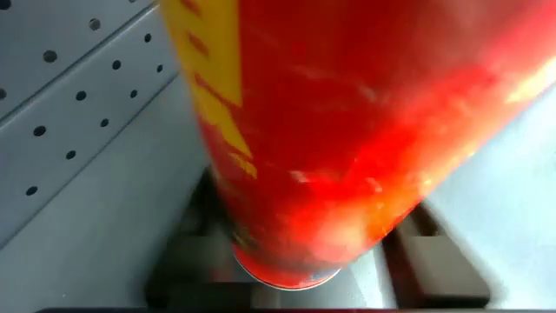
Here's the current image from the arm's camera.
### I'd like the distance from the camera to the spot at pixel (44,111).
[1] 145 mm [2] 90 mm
[1]

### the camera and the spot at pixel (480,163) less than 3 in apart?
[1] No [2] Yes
[1]

